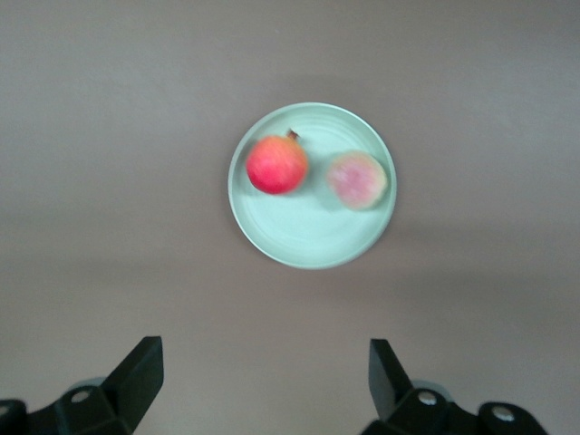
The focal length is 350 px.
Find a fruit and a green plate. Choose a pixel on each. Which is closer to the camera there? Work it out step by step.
Fruit: pixel (276, 163), depth ≈ 42.5 cm
Green plate: pixel (303, 228), depth ≈ 50.6 cm
Comparison: 42.5 < 50.6
Answer: fruit
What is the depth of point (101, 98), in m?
0.487
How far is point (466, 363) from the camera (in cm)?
53.6
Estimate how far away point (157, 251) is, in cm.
52.8
